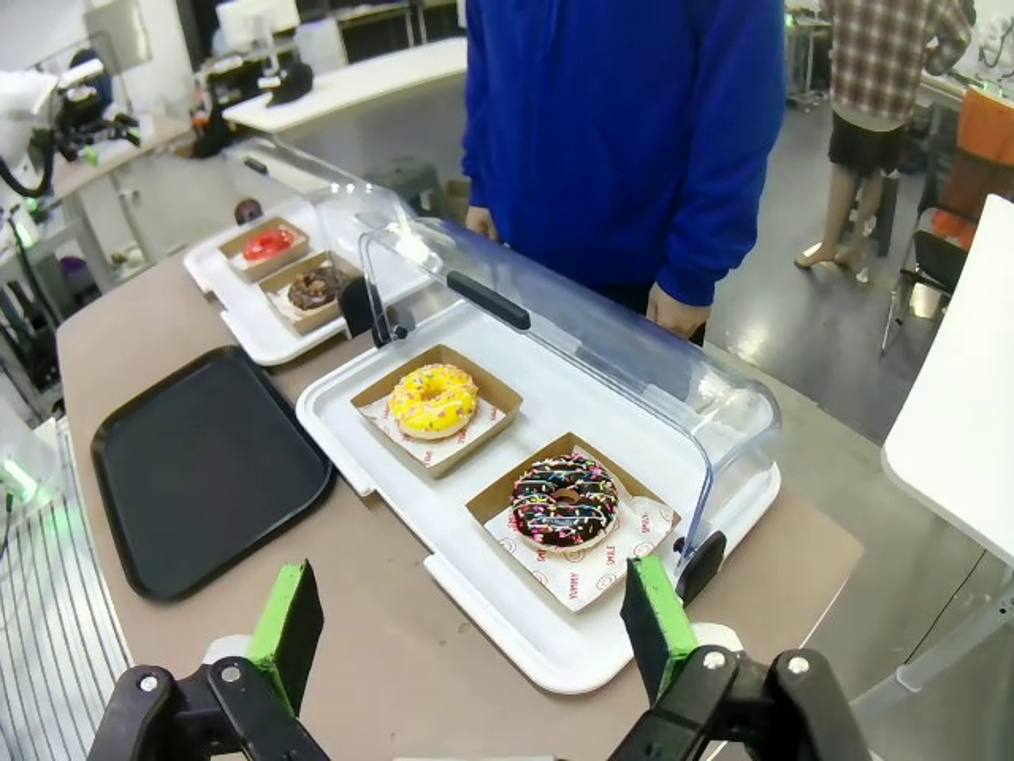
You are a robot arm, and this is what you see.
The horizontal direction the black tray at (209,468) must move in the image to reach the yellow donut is right.
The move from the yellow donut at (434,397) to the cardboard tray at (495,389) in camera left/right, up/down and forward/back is 0.063 metres right, 0.008 metres up and 0.001 metres forward.
